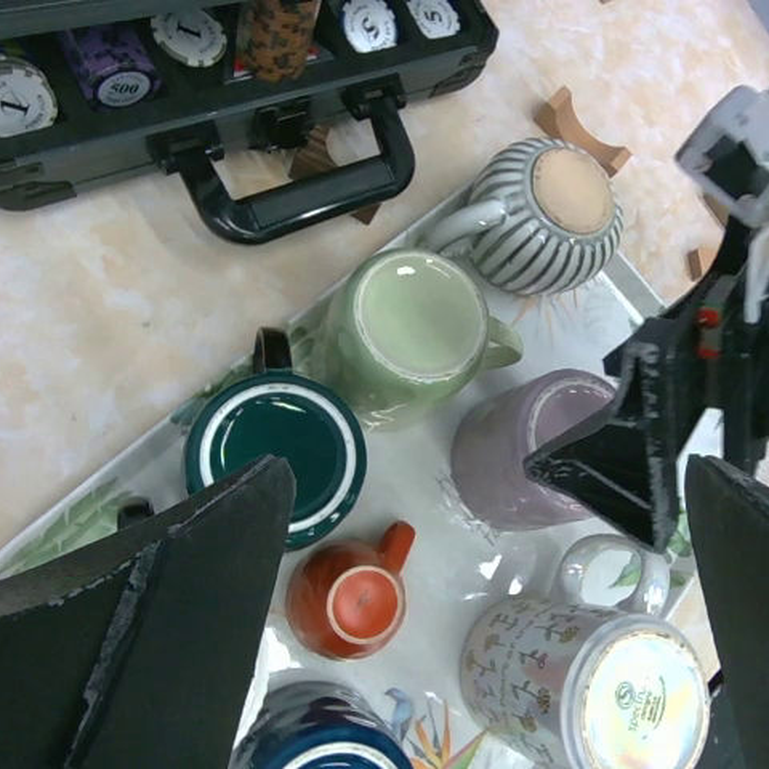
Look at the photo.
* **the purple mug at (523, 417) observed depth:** 37.7 centimetres
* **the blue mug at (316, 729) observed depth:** 30.1 centimetres
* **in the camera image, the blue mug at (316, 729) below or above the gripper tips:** below
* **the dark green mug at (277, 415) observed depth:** 32.1 centimetres
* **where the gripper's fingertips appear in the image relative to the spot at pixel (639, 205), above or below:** below
